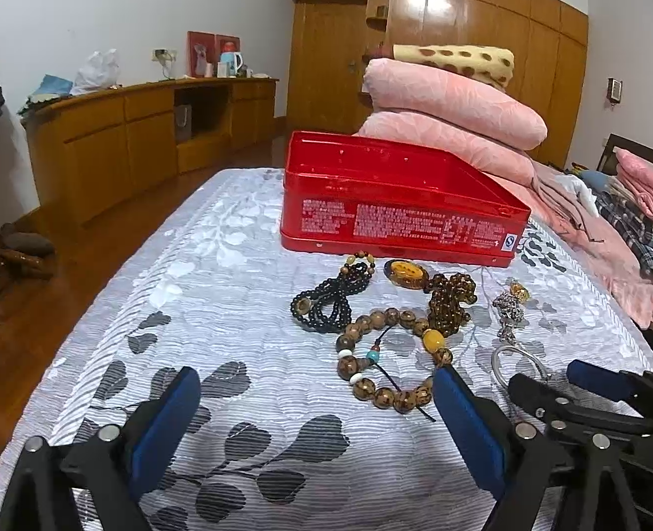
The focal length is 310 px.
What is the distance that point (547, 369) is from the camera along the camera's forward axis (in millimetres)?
174

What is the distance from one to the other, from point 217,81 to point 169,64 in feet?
1.665

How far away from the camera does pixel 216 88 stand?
1.878 metres

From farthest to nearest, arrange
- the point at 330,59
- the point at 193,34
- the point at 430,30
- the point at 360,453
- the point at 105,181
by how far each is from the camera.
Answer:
1. the point at 330,59
2. the point at 430,30
3. the point at 193,34
4. the point at 105,181
5. the point at 360,453

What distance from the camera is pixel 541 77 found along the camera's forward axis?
7.212ft

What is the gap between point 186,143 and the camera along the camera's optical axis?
1.674 m

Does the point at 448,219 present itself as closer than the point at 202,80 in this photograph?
Yes

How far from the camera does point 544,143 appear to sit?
2566 millimetres

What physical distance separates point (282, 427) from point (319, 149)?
1.269ft

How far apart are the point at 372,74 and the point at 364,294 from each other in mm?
924

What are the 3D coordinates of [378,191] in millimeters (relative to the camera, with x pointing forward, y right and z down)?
(237, 42, -59)

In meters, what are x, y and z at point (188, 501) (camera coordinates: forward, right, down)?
(0.090, -0.057, 0.098)

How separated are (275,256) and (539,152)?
3640 millimetres

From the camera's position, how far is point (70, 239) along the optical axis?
44.27 inches

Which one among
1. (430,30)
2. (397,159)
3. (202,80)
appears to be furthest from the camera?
(430,30)

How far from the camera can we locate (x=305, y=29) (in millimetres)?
3070

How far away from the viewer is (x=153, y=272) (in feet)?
0.704

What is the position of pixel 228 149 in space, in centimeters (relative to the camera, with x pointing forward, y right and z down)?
(209.5, -72.3, -87.9)

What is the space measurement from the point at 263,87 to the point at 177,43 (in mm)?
878

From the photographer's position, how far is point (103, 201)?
3.935ft

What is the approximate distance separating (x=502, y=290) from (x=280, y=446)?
0.775 feet

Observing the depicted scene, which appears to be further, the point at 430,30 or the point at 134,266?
the point at 430,30

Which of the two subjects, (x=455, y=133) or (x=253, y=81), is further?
(x=253, y=81)
